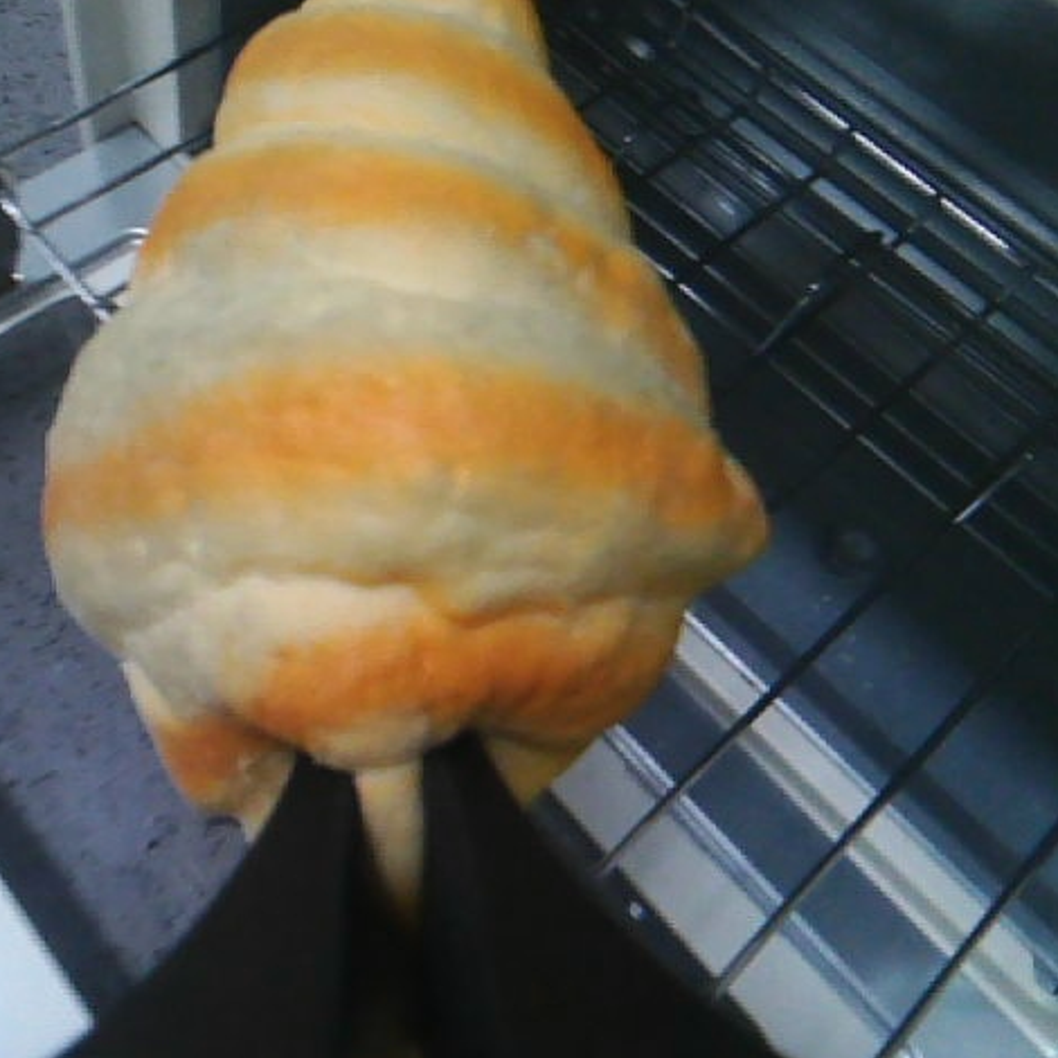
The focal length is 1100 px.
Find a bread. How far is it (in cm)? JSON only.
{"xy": [395, 489], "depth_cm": 10.2}
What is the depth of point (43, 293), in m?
0.264
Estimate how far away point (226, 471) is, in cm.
10.5
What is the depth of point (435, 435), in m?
0.102
